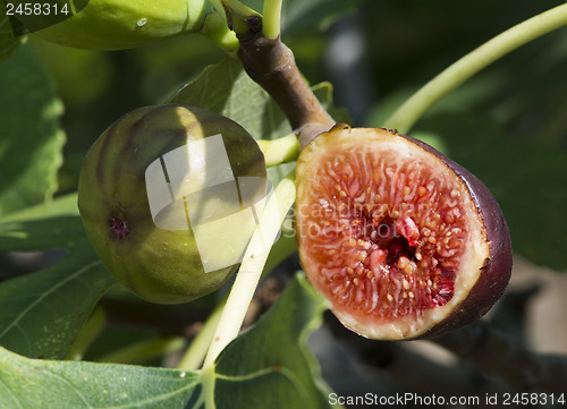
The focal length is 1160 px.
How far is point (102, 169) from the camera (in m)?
0.240
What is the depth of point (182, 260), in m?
0.238
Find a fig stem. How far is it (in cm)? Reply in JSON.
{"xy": [251, 267], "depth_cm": 23.7}
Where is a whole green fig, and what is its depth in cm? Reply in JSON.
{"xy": [171, 199], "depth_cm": 23.8}
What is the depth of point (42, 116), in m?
0.376
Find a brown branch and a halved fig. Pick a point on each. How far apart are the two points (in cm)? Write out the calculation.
Brown branch: at (282, 82), depth ≈ 25.6 cm
Halved fig: at (398, 235), depth ≈ 28.1 cm
Offset across the image ≈ 4.4 cm
Depth offset = 28.1 - 25.6 = 2.5 cm
Straight-line distance = sqrt(offset across the image^2 + depth offset^2) = sqrt(4.4^2 + 2.5^2) = 5.1 cm
